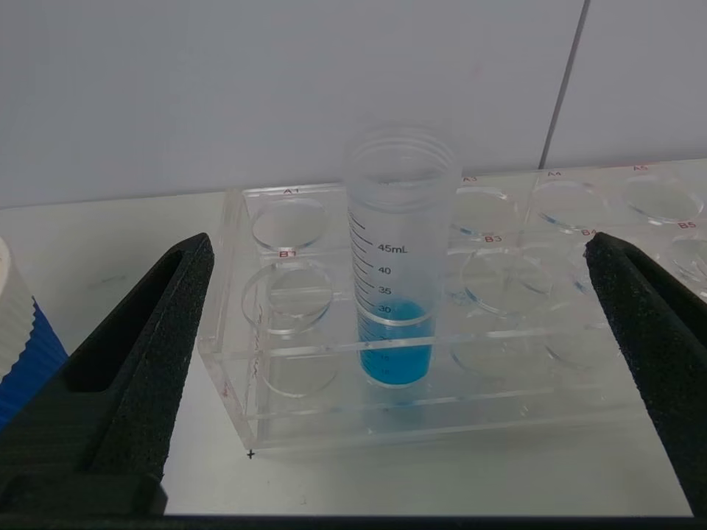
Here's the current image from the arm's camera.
Of the spot at [461, 94] and the spot at [261, 387], the shallower in depth is the spot at [261, 387].
Seen from the camera, the spot at [701, 79] lies at a depth of 29.2 cm.
From where the picture was taken, the spot at [347, 382] is about 21.6 cm away.
Between the spot at [261, 387] and the spot at [321, 404], the distance is 2.8 cm.
From the lens, the spot at [534, 346] is about 21.8 cm away.
The depth of the spot at [321, 404] is 21.5 cm.
From the viewpoint of this photo, the spot at [456, 411] is 21.3 cm away.
